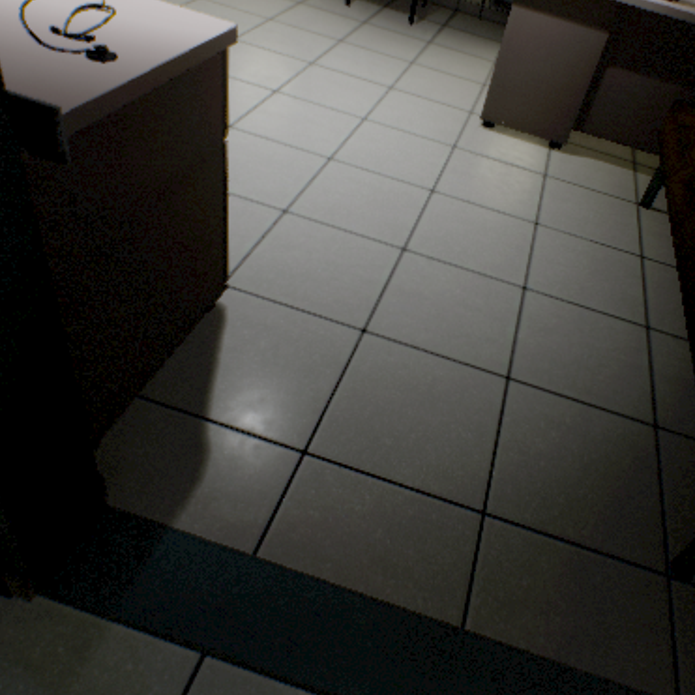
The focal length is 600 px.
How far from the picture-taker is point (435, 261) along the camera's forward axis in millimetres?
2317

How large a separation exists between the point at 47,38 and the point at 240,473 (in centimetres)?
106

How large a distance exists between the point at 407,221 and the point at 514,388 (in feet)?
3.03

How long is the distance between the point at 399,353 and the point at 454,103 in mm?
2111

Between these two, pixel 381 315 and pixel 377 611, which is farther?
pixel 381 315

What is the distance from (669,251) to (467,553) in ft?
6.12

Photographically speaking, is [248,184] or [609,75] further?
[609,75]

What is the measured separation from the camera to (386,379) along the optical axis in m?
1.88

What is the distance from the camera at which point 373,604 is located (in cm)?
140

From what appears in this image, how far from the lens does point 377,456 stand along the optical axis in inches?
66.4

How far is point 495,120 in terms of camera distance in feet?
10.3

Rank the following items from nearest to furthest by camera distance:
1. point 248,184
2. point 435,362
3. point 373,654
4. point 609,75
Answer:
1. point 373,654
2. point 435,362
3. point 248,184
4. point 609,75

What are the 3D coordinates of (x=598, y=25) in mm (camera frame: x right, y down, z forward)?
(1226, -1582, 2648)

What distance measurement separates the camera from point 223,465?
5.34ft

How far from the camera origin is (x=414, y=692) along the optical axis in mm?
1287

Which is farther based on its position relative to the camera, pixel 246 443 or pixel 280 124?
pixel 280 124

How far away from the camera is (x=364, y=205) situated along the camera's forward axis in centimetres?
252

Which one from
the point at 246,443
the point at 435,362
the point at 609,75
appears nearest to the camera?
the point at 246,443

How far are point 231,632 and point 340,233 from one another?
146cm

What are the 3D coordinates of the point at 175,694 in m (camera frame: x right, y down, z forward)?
(-0.31, 0.65, 1.29)

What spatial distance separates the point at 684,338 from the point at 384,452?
133 cm

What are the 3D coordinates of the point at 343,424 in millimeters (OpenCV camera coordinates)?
(-1, 210, 1748)

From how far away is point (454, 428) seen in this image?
1.78 meters
